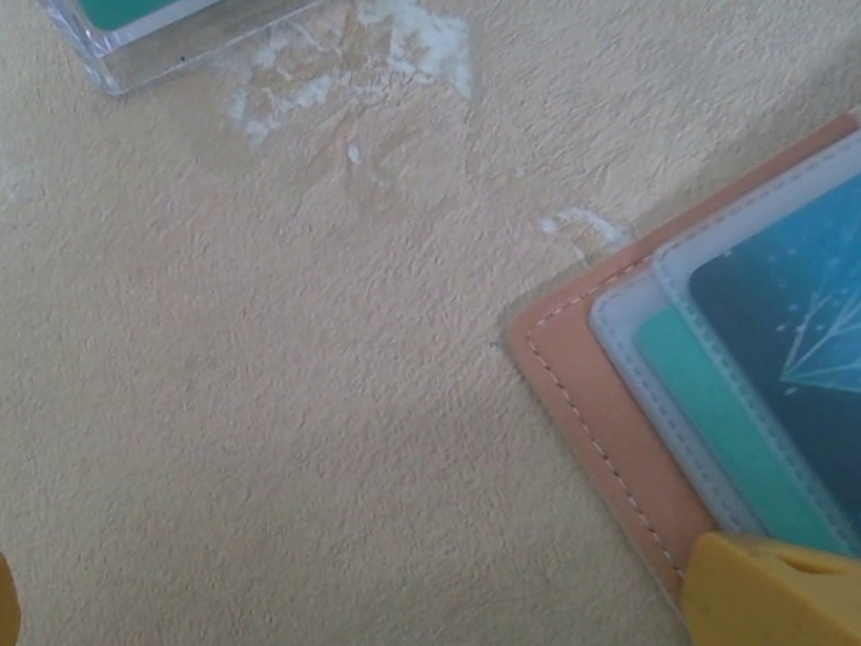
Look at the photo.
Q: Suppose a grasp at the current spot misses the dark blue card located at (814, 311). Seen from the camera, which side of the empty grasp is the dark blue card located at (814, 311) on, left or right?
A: right
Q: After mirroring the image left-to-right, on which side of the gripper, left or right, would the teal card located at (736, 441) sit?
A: left
